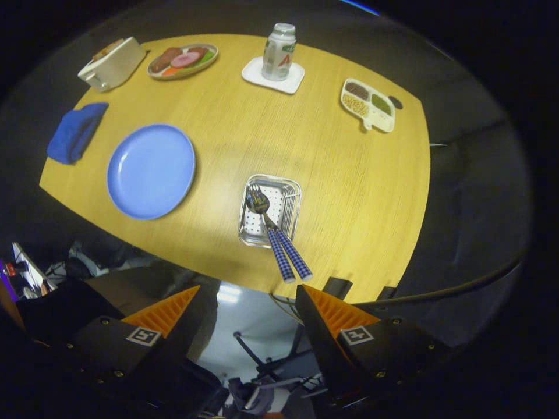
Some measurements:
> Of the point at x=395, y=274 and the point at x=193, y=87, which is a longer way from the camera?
The point at x=395, y=274.
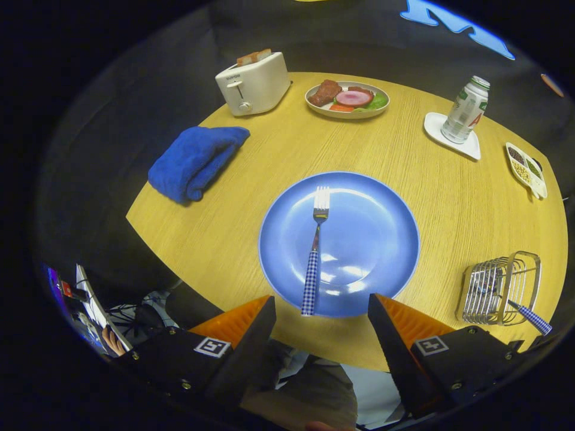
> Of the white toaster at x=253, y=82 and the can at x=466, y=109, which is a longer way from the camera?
The white toaster.
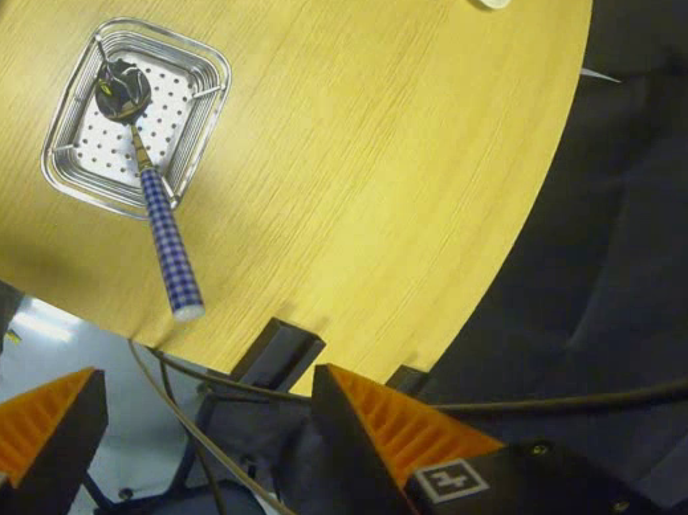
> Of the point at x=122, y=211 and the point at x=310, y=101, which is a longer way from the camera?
The point at x=310, y=101.
